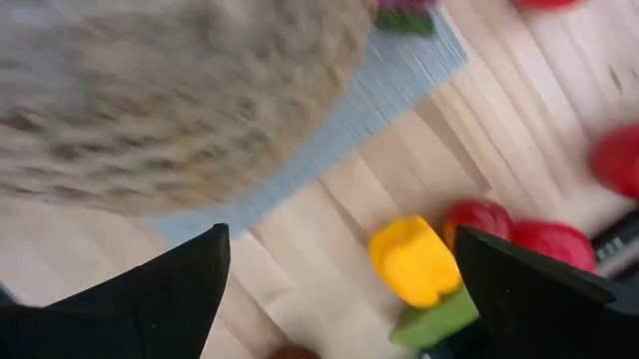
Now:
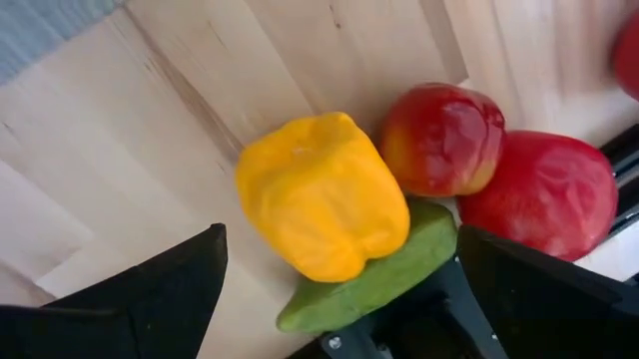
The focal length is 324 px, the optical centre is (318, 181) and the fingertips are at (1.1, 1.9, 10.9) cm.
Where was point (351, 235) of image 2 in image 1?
[430, 279]
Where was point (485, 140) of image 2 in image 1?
[497, 228]
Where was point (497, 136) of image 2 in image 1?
[504, 226]
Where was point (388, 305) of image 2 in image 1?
[461, 334]
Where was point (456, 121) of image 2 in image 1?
[479, 219]
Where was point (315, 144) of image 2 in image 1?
[406, 232]
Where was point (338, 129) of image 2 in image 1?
[417, 225]
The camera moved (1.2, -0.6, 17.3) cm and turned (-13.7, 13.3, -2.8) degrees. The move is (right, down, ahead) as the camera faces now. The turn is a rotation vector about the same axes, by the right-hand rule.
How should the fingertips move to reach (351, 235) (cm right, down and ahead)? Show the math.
In image 1: (430, 279)
Lens distortion: small
Corrected for the turn = (430, 279) rotated by (13.7, -13.3, 2.8) degrees = (345, 199)
Shift in y = 199 - 235 = -36 px
Pixels from centre = 199 - 181 = 18 px
Depth = (focal length * move down - pixels from centre * move ahead) / shift = (324 * (-0.6) - 18 * 17.3) / (-36) = (-194.4 - 311.4) / (-36) = -505.8 / (-36) = 14.1 cm
Right of the camera = (x - centre x) * depth / focal length = (351 - 318) * 14.1 / 324 = 1.4 cm
Down from the camera = (y - centre y) * depth / focal length = (235 - 181) * 14.1 / 324 = 2.4 cm
From the fingertips = (right, down, depth) - fingertips = (1.4, 2.4, 14.1) - (1.1, 1.9, 10.9) = (0.3, 0.5, 3.2) cm
Is that point where the fingertips would close? no
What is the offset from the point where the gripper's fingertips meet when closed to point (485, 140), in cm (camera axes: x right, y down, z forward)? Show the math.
In image 1: (497, 228)
Lens distortion: small
Corrected for the turn = (497, 228) rotated by (13.7, -13.3, 2.8) degrees = (407, 155)
Shift in x = 407 - 485 = -78 px
Pixels from centre = 407 - 318 = 89 px
Depth = (focal length * move right - pixels from centre * move ahead) / shift = (324 * 1.2 - 89 * 17.3) / (-78) = (388.8 - 1539.7) / (-78) = -1150.9 / (-78) = 14.8 cm
Right of the camera = (x - centre x) * depth / focal length = (485 - 318) * 14.8 / 324 = 7.6 cm
Down from the camera = (y - centre y) * depth / focal length = (140 - 181) * 14.8 / 324 = -1.9 cm
From the fingertips = (right, down, depth) - fingertips = (7.6, -1.9, 14.8) - (1.1, 1.9, 10.9) = (6.5, -3.8, 3.9) cm
Is that point where the fingertips would close? no
